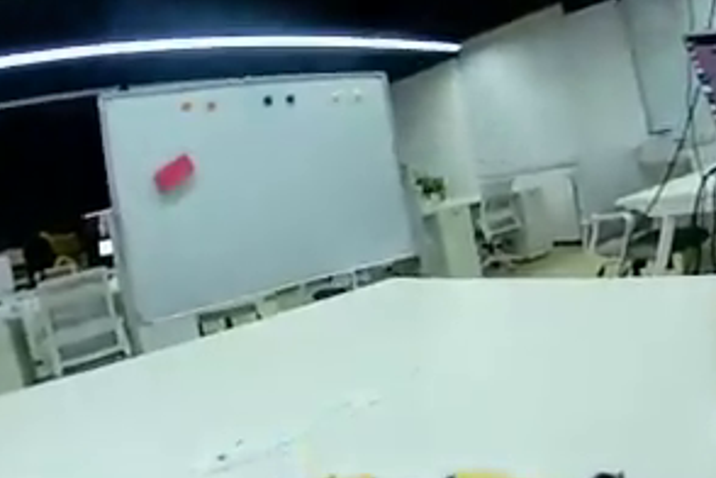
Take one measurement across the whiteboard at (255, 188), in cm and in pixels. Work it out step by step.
Actual span ≈ 58.1 cm
Edge pixels: (237, 81), (273, 288)
Span in pixels = sqrt((273 - 237)^2 + (288 - 81)^2) = 210 px
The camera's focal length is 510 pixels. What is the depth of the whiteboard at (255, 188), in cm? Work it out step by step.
Depth = focal length * actual span / span in pixels = 510 * 58.1 / 210 = 141.1 cm
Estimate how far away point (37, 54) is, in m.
2.921
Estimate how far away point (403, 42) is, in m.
5.376
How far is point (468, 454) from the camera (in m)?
0.401
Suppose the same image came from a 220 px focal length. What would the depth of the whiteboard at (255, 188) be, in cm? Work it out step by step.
Depth = focal length * actual span / span in pixels = 220 * 58.1 / 210 = 60.9 cm
